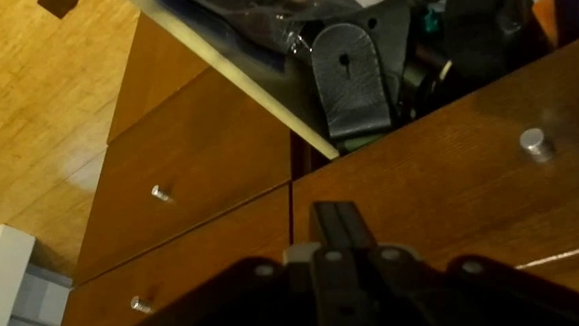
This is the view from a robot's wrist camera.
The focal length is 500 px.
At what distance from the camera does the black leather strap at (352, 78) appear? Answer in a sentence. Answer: From where the picture was taken, the black leather strap at (352, 78) is about 14.6 in away.
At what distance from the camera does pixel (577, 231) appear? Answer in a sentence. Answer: From where the picture was taken, pixel (577, 231) is about 9.7 in away.
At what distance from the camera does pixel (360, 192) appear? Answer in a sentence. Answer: From where the picture was taken, pixel (360, 192) is about 13.7 in away.
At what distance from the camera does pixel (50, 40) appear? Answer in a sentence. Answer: From where the picture was taken, pixel (50, 40) is about 57.5 in away.
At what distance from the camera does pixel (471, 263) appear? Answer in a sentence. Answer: From where the picture was taken, pixel (471, 263) is about 4.9 in away.
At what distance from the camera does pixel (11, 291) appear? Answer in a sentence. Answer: From where the picture was taken, pixel (11, 291) is about 89.0 in away.
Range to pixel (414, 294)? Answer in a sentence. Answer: The depth at pixel (414, 294) is 4.1 in.
